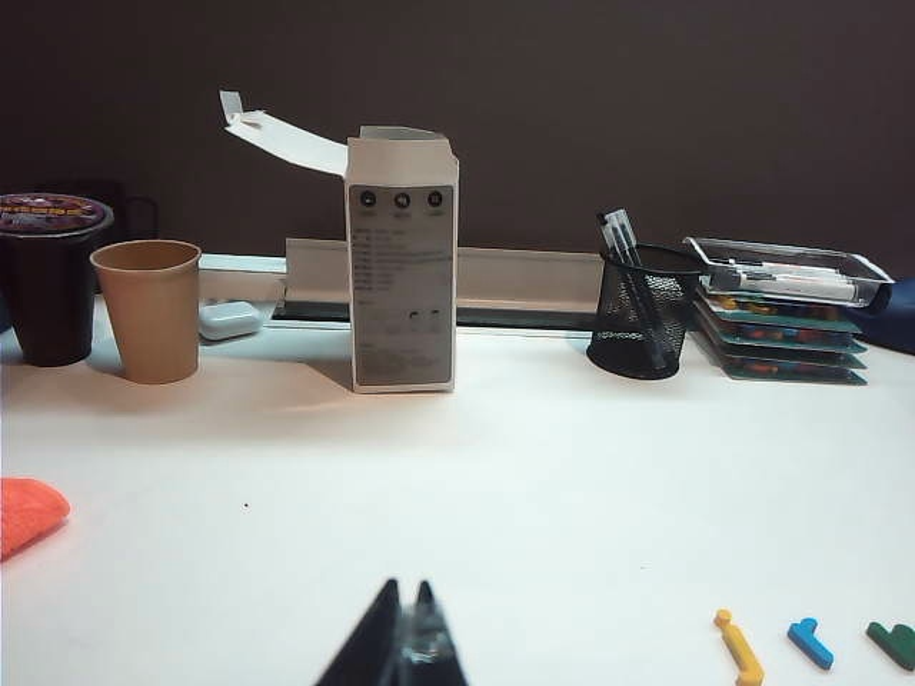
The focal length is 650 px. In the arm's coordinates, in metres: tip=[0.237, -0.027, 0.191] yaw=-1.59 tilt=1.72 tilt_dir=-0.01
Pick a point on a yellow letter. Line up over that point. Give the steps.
Yellow letter: at (739, 646)
Spot straight below the gripper: below the picture
Gap right in the picture ≈ 0.139 m
Gap up in the picture ≈ 0.162 m
Picture right, in the arm's axes = (cos(yaw), sin(yaw)) = (cos(-1.59), sin(-1.59)) = (-0.019, -1.000)
Picture up, in the arm's axes = (-sin(yaw), cos(yaw)) = (1.000, -0.019)
Move = gap right × picture right + gap up × picture up = 0.139 × (-0.019, -1.000) + 0.162 × (1.000, -0.019) = (0.159, -0.142) m
Target = tip + move = (0.237, -0.027) + (0.159, -0.142) = (0.396, -0.169) m
Distance to move = √(0.159² + (-0.142)²) = 0.213 m
Lined up already (within 0.02 m)? 0.213 ≥ 0.02, so no
